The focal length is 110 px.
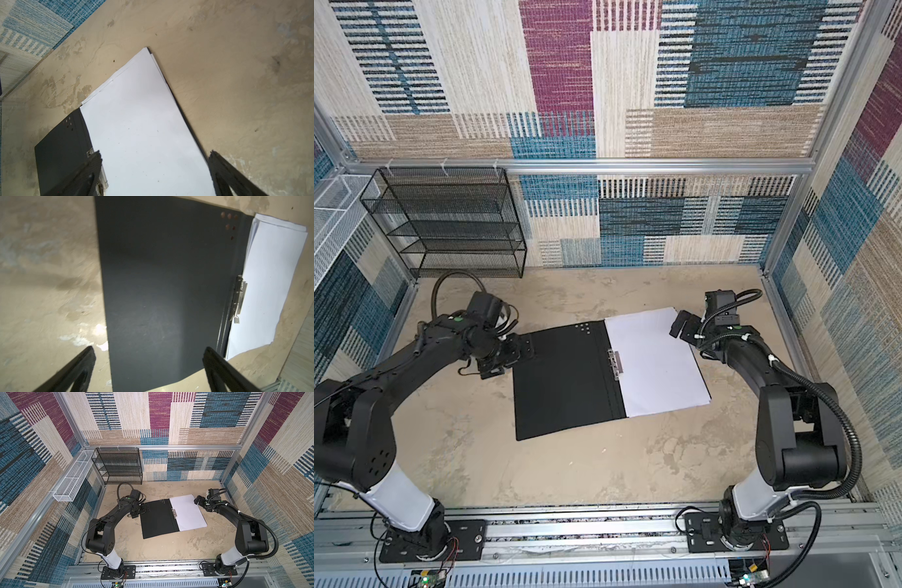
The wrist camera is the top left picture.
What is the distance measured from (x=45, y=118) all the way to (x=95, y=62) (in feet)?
0.862

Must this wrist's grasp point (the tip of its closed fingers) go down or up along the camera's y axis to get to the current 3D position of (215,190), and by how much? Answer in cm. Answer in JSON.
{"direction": "down", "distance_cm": 1.7}

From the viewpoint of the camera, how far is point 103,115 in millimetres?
247

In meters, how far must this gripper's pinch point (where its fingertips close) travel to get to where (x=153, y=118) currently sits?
0.105

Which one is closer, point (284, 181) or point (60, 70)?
point (284, 181)

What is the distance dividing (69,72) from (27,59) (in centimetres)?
24.6

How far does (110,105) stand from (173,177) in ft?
0.582

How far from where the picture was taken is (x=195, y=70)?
178mm

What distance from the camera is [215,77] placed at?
165 millimetres

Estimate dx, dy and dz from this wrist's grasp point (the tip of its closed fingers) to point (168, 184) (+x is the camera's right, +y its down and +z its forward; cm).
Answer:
(2.2, 8.1, 8.3)

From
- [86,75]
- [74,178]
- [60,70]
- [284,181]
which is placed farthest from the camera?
[60,70]

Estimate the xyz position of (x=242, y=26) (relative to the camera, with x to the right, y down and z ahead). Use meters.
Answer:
(0.124, -0.093, 0.156)

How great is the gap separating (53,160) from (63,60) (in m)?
0.277

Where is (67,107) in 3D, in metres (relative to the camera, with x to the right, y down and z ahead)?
(-0.246, 0.027, 0.311)

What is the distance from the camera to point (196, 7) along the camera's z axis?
0.186m

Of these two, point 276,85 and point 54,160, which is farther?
point 54,160

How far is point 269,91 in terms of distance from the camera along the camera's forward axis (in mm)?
139

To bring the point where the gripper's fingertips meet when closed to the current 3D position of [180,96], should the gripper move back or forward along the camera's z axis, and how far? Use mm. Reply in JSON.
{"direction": "forward", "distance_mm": 89}

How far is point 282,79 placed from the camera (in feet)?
0.442

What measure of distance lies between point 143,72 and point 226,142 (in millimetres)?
172

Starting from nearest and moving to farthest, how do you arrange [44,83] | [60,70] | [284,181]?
[284,181], [60,70], [44,83]

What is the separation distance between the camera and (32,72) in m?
0.424

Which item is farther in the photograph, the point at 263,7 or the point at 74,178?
the point at 263,7

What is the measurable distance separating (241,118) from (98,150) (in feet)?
0.883

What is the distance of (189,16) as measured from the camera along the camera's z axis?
0.620 ft

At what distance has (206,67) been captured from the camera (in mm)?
171

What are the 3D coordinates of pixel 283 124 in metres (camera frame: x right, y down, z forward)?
(0.153, 0.031, 0.131)
